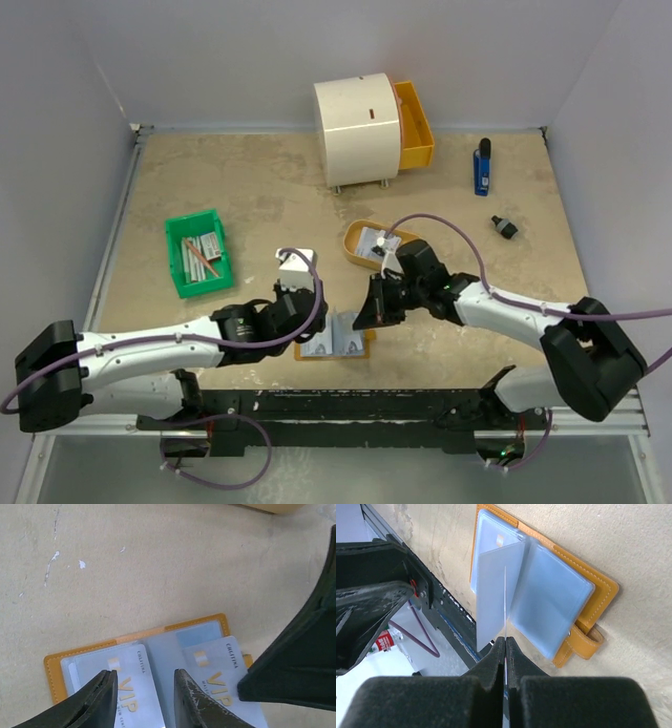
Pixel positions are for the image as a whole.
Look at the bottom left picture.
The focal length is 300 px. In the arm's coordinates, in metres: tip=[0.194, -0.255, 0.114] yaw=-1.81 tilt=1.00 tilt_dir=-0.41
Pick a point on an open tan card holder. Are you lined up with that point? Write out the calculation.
Open tan card holder: at (52, 665)
Going straight down, the gripper lands at: (117, 673)
Gap right in the image ≈ -0.051 m
Gap up in the image ≈ 0.006 m
Image right, in the arm's axes = (cos(yaw), sin(yaw)) = (cos(-1.81), sin(-1.81)) = (-0.237, -0.972)
Image up, in the arm's axes = (-sin(yaw), cos(yaw)) = (0.972, -0.237)
Move = gap right × image right + gap up × image up = -0.051 × (-0.237, -0.972) + 0.006 × (0.972, -0.237) = (0.018, 0.048) m
Target = tip + move = (0.194, -0.255) + (0.018, 0.048) = (0.212, -0.207) m
Distance to move = √(0.018² + 0.048²) = 0.051 m
Lined up (within 0.02 m)? 0.051 ≥ 0.02, so no
